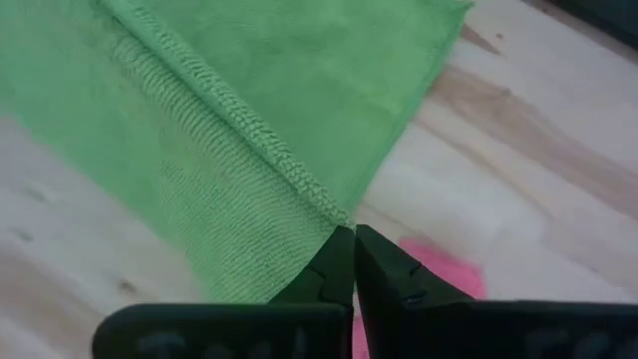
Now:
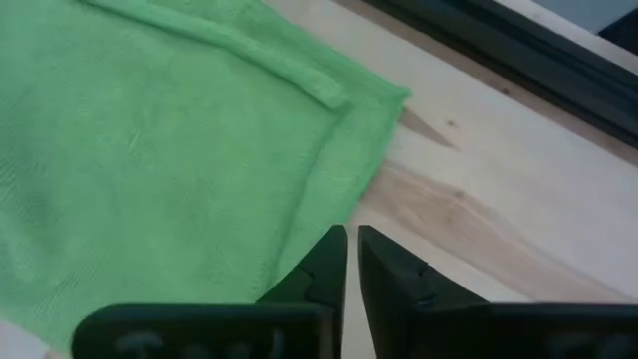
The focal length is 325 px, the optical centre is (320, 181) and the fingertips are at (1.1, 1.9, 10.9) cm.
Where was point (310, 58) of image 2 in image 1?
out of view
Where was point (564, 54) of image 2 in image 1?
out of view
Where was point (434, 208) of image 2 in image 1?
[484, 103]
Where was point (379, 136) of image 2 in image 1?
[442, 43]
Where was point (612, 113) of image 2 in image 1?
out of view
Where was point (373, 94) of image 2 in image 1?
[441, 8]
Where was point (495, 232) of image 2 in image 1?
[534, 124]
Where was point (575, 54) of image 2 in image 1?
out of view
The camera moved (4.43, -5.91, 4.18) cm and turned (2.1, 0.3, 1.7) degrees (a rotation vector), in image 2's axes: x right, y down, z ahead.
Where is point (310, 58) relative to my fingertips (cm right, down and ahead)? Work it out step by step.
In image 1: out of view, so can't triangulate
Depth by eye ≈ 17.3 cm
Right of the camera = (x − centre x) × depth / focal length = (310 − 320) × 17.3 / 325 = -0.5 cm
Down from the camera = (y − centre y) × depth / focal length = (58 − 181) × 17.3 / 325 = -6.5 cm
From the fingertips = (right, down, depth) − fingertips = (-0.5, -6.5, 17.3) − (1.1, 1.9, 10.9) = (-1.6, -8.4, 6.4) cm
Between the fingers? no
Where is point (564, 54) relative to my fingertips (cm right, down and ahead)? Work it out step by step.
In image 1: out of view, so can't triangulate
Depth by eye ≈ 15.5 cm
Right of the camera ≈ 11.8 cm
Down from the camera ≈ -6.2 cm
From the fingertips = (right, down, depth) − fingertips = (11.8, -6.2, 15.5) − (1.1, 1.9, 10.9) = (10.7, -8.1, 4.6) cm
Between the fingers? no
